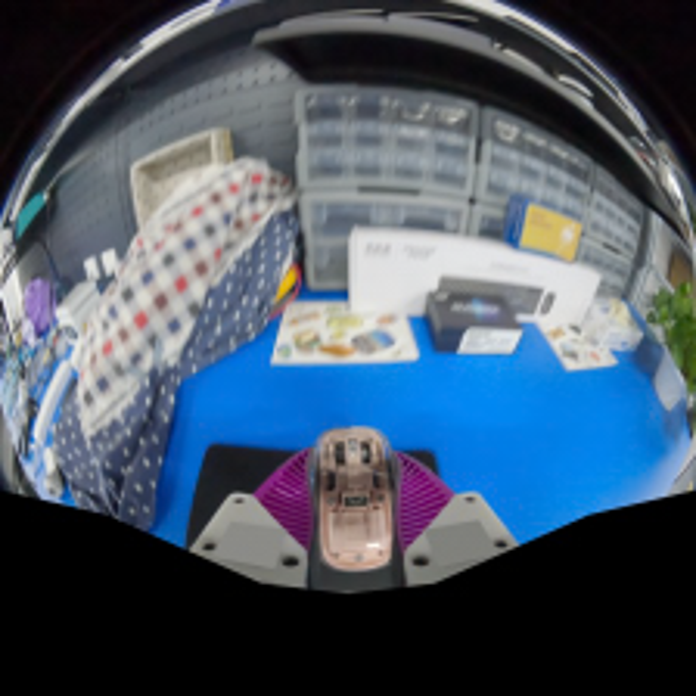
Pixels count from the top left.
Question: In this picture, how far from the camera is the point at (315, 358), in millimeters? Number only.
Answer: 388

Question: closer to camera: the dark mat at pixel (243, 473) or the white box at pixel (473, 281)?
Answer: dark mat

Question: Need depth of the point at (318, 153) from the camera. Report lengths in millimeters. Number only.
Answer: 343

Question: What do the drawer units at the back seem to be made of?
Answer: clear and grey plastic

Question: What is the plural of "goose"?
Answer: geese

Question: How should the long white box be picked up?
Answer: Grip it firmly near the middle and lift it slowly so it stays level.

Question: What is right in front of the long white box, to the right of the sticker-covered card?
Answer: a small dark box

